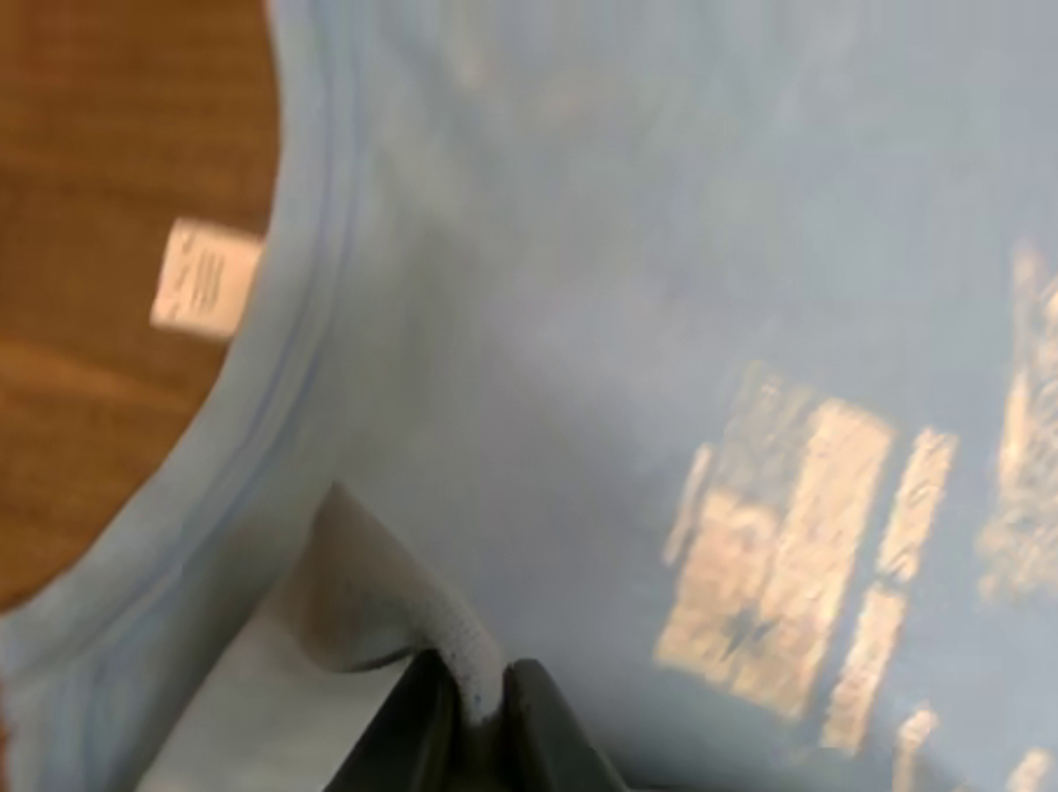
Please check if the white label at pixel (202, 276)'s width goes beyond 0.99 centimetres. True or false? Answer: True.
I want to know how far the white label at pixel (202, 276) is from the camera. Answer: About 19.8 centimetres from the camera.
